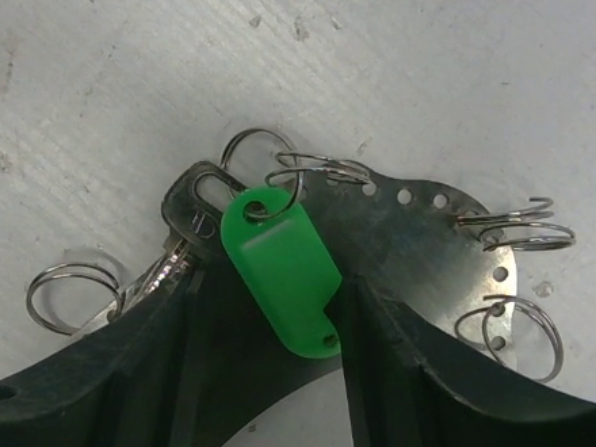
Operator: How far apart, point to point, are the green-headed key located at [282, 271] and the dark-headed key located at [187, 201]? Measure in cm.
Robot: ~3 cm
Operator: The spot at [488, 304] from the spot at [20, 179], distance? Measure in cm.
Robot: ~13 cm
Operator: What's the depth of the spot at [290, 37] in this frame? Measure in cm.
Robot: ~15 cm
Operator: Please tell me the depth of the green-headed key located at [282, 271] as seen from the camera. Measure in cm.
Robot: ~14 cm
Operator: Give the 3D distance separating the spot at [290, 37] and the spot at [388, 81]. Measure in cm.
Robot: ~3 cm
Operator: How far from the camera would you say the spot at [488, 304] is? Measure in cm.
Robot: ~16 cm
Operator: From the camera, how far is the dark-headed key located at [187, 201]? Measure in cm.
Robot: ~15 cm
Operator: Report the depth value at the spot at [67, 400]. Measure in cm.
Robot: ~7 cm
